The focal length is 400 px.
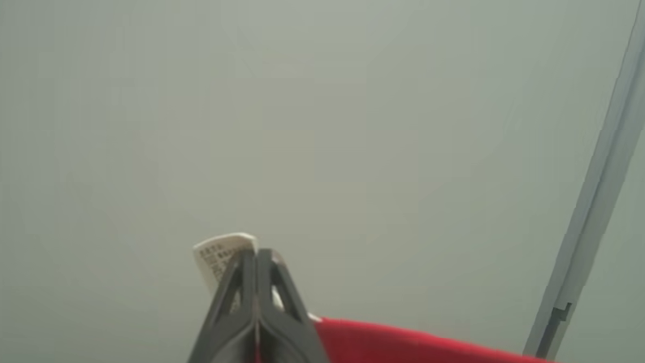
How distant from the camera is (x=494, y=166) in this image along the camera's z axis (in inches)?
26.16

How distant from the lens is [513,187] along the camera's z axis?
0.68 meters

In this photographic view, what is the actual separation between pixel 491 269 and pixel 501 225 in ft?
0.24

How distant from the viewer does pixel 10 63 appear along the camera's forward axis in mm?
490

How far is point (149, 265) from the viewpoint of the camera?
55.2 cm

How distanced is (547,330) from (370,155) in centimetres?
44.7

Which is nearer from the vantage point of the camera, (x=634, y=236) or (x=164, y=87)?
(x=164, y=87)

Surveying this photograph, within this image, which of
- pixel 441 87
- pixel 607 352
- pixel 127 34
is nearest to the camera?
pixel 127 34

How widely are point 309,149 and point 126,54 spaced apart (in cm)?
28.5

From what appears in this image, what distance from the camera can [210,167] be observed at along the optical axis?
55.8 cm

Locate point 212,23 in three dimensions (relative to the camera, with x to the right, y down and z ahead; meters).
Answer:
(-0.150, -0.215, 0.543)

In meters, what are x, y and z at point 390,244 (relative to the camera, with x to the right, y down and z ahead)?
(0.102, 0.098, 0.635)

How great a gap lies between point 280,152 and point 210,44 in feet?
0.58

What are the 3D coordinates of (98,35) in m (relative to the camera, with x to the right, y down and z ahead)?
(-0.299, -0.198, 0.512)

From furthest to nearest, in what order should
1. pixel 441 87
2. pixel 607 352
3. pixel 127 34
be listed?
pixel 607 352 → pixel 441 87 → pixel 127 34

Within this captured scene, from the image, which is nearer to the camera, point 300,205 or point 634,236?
point 300,205

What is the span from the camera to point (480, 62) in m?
0.64

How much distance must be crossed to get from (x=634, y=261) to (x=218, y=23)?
2.591ft

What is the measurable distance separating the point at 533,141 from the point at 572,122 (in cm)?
7.2

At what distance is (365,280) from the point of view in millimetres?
631

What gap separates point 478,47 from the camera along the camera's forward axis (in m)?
0.64

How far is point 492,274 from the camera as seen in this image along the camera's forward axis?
0.69m
